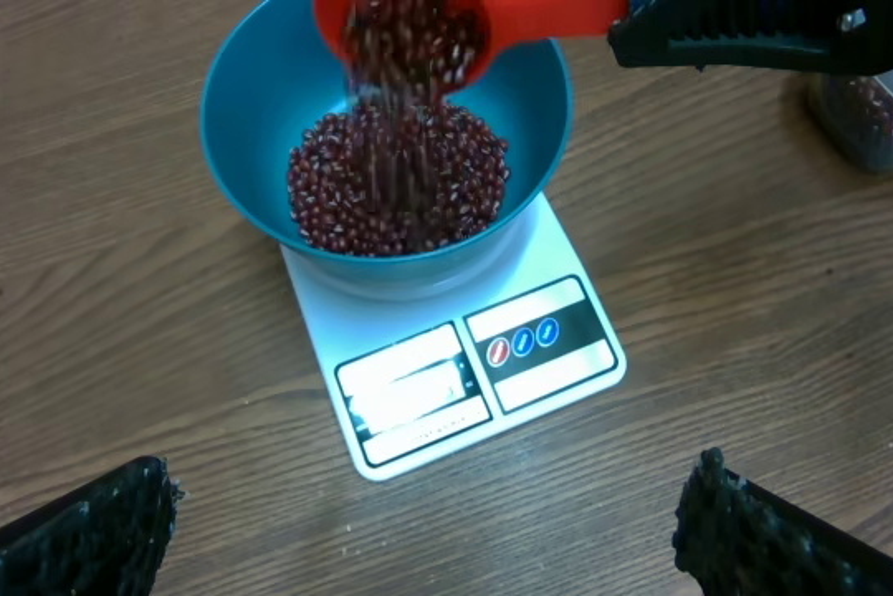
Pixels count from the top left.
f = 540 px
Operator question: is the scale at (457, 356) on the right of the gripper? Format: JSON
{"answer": true}
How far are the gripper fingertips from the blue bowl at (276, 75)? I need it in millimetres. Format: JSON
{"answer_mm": 252}
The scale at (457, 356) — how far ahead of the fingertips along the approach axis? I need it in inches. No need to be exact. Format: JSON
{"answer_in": 7}
